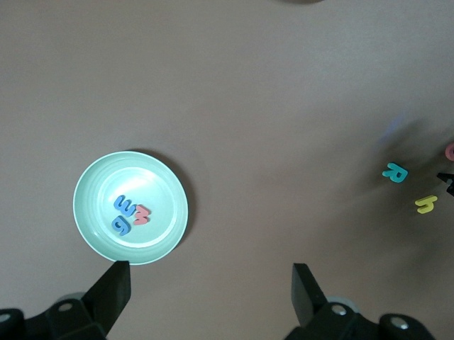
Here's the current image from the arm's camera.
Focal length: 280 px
**Question:** In the gripper's frame of reference, is the round pale mint-green shallow plate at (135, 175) up or down from the jaws' axis, and how much?
A) up by 3.1 centimeters
B) down by 3.1 centimeters
**Answer:** A)

**Question:** Relative to the gripper, how far over to the left or right is the round pale mint-green shallow plate?
A) right by 15.3 centimeters
B) left by 15.3 centimeters
**Answer:** B)

**Question:** The round pale mint-green shallow plate — depth?
A) 17.6 centimeters
B) 10.7 centimeters
C) 29.0 centimeters
D) 47.6 centimeters
**Answer:** D)

